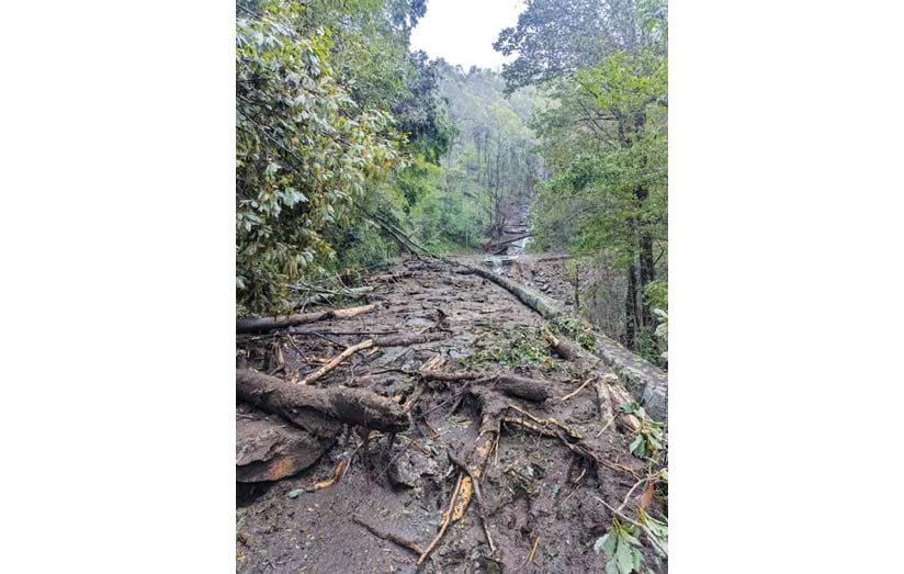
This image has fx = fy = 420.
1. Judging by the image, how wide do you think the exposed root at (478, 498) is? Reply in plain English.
The real-world width of the exposed root at (478, 498) is close to 0.03 m.
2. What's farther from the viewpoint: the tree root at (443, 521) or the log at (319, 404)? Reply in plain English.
Of the pair the tree root at (443, 521) and the log at (319, 404), the one farther out is the log.
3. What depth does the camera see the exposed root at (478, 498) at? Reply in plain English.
The distance between the camera and the exposed root at (478, 498) comes out to 2.82 m.
